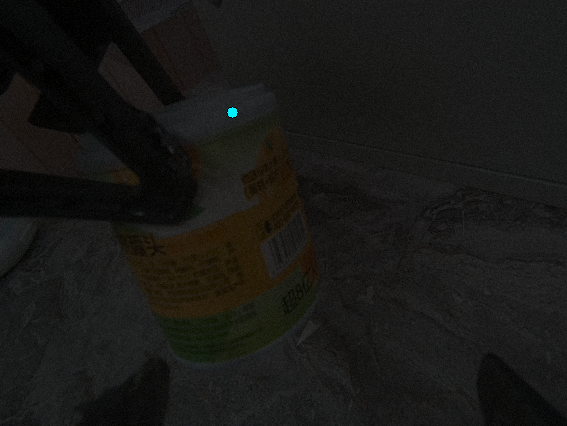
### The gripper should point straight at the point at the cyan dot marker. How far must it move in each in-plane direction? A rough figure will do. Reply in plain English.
About 3 cm to the left and 6 cm up.

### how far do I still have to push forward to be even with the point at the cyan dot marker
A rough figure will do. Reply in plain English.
Something like 4 cm.

